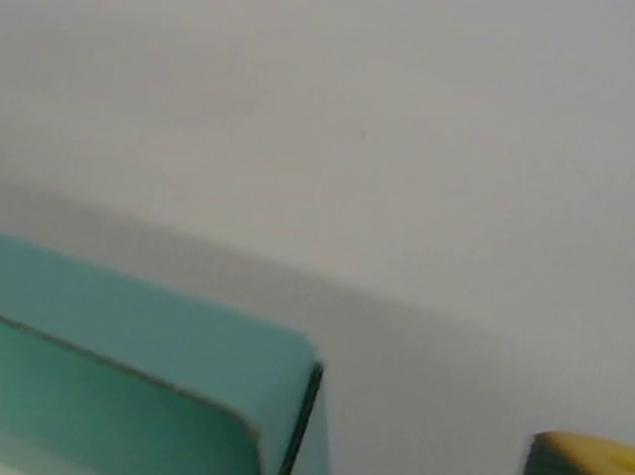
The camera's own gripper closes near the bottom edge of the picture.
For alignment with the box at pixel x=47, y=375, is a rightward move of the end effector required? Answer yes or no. No
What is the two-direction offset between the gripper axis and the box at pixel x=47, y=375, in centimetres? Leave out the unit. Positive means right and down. [-4.5, 2.8]
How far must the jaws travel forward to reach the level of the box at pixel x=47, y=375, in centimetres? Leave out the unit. 5.5
